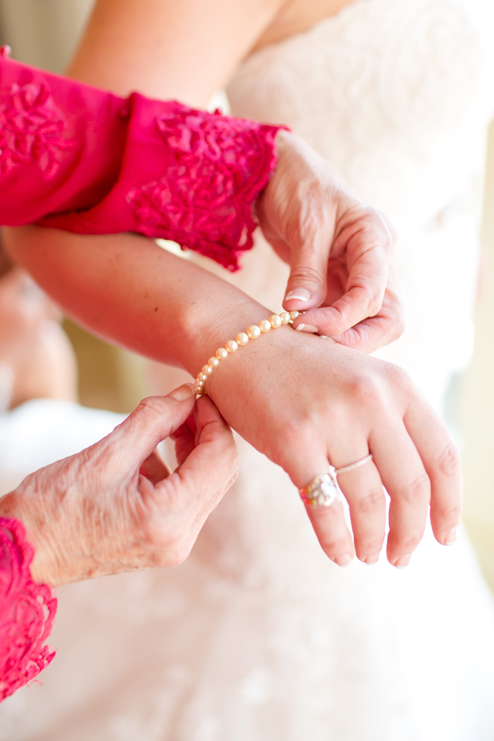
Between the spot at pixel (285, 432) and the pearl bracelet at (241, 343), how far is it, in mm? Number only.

56

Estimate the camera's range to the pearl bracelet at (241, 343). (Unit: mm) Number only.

362

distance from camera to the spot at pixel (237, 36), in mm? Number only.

460

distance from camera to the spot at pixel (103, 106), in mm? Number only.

418

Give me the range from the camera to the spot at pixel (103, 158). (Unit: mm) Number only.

422

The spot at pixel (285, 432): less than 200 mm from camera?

nope

